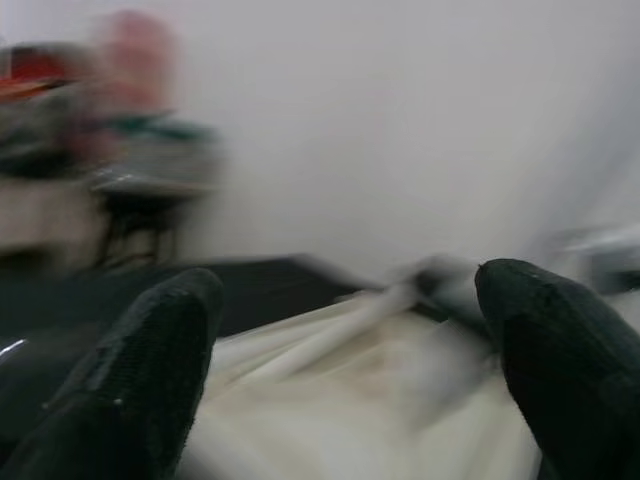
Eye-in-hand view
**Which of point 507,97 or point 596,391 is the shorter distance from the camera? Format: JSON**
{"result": "point 596,391"}

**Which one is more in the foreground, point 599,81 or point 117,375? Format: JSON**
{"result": "point 117,375"}

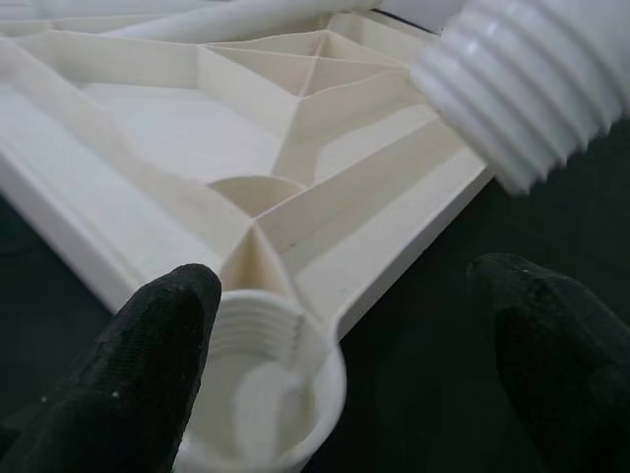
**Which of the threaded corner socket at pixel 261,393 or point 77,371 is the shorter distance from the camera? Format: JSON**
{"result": "point 77,371"}

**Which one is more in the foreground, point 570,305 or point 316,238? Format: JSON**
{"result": "point 570,305"}

